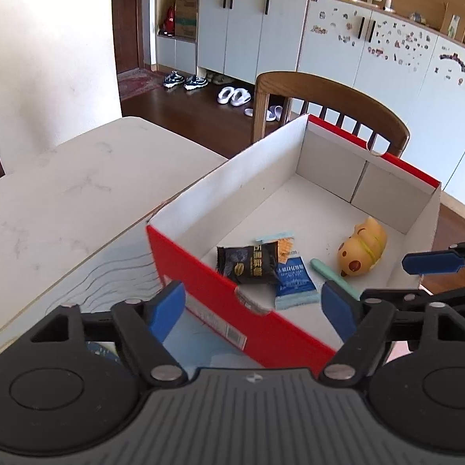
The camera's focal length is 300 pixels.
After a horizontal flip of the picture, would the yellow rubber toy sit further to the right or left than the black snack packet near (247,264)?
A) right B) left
B
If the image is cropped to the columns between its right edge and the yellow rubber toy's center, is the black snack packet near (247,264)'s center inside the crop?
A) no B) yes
A
